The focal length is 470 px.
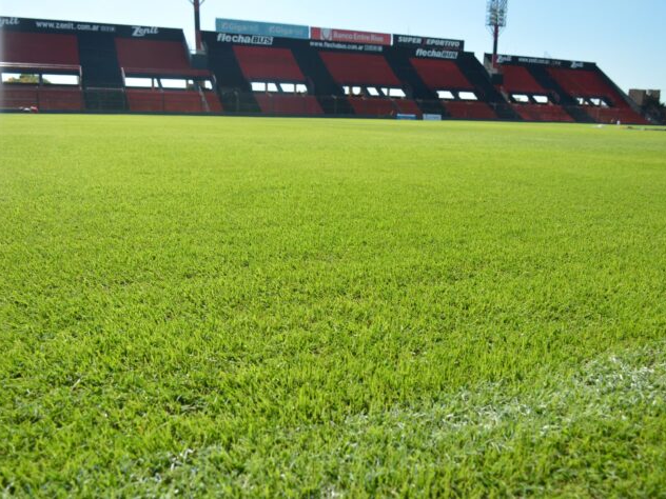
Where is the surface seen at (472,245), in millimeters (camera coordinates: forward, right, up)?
(2627, 774, 21)

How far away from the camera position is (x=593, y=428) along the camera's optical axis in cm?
115

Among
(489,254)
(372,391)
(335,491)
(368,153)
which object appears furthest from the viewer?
(368,153)

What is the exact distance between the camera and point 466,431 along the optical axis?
112 centimetres

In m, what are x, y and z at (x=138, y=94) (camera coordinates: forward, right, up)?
(31.17, -13.05, 10.43)

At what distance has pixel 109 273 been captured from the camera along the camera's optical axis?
82.0 inches

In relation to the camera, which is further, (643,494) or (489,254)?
(489,254)

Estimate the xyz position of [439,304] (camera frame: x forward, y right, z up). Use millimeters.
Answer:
(1846, 417, -216)

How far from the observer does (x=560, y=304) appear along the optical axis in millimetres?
1864

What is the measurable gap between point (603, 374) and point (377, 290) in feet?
2.83

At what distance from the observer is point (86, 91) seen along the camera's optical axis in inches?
1143

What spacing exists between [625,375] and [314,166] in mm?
4717

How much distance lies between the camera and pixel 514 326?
1673 millimetres

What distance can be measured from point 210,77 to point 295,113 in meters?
6.95

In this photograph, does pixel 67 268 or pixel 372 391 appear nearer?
pixel 372 391

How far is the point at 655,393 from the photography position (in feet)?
4.30

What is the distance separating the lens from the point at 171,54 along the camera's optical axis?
3587 cm

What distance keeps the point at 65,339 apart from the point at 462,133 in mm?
15988

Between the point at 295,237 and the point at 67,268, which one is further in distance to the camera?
the point at 295,237

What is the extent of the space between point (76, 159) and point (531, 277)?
5.63 metres

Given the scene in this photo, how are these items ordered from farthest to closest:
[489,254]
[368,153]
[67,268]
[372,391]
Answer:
[368,153] > [489,254] > [67,268] > [372,391]

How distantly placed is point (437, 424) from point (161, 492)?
0.64 metres

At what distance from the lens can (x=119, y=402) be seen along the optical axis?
1203mm
